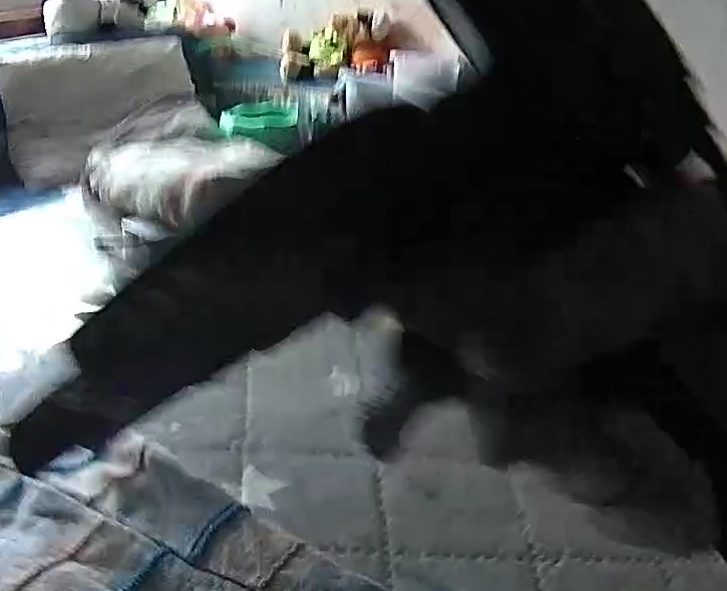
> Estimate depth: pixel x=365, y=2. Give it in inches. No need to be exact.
about 85in
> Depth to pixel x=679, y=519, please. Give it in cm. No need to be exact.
about 14cm
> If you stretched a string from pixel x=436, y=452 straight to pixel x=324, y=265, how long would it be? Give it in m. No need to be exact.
about 0.18m
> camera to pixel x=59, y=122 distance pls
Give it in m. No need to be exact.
about 1.91m
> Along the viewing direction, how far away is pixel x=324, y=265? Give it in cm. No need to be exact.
about 14cm
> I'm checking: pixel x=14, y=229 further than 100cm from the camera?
no
